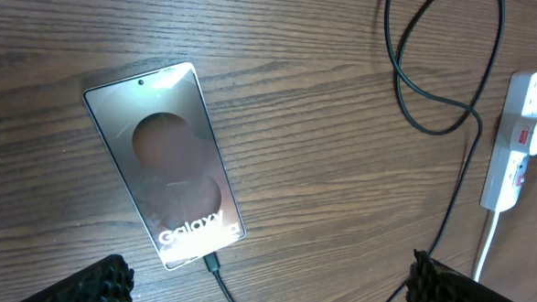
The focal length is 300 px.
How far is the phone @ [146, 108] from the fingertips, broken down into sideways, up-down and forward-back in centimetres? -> left 9.1; up 1.4; forward 14.1
